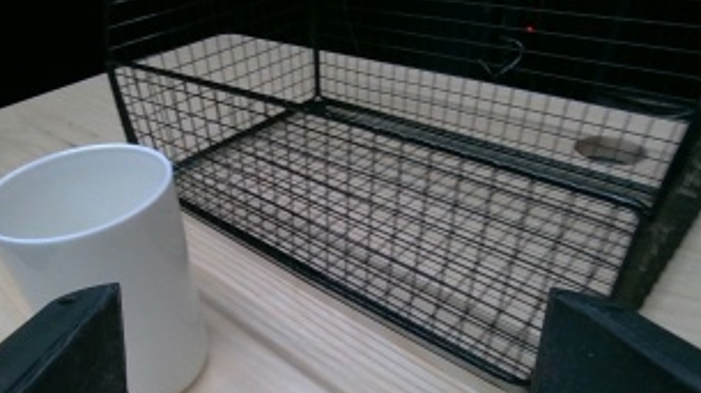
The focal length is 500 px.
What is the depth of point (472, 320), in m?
0.253
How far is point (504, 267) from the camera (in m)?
0.280
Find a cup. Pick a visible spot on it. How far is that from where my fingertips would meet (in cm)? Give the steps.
Where the fingertips would meet: pixel (319, 300), depth ≈ 11.2 cm
Cup: pixel (95, 267), depth ≈ 17.1 cm
Forward = object depth − fingertip depth = 17.1 − 11.2 = 5.9 cm
Right of the fingertips ≈ -7.2 cm
Down from the fingertips ≈ -0.8 cm
Total distance = √(forward² + right² + down²) = √(5.9² + (-7.2)² + (-0.8)²) = 9.3 cm
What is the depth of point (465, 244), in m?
0.295
